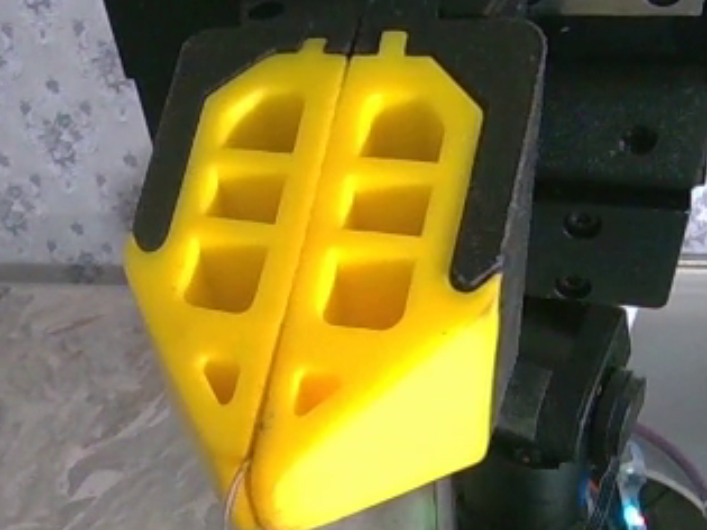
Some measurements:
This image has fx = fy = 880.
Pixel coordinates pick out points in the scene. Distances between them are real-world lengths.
Input: How much is the distance from point 458,425 to point 402,111?
Output: 4.3 cm
Input: How much is the distance from point 638,427 to point 164,10?
Output: 48.2 cm
Input: How much is the distance from point 124,526 to point 573,448?
Output: 25.1 cm
Input: What's the camera depth reading for point 124,526?
Output: 48.1 cm
Input: Which has more distance from the camera: point 638,427 or point 573,448?
Output: Point 638,427
Input: How far away does point 458,425 sit from the point where this was shot?
Output: 11.6 cm
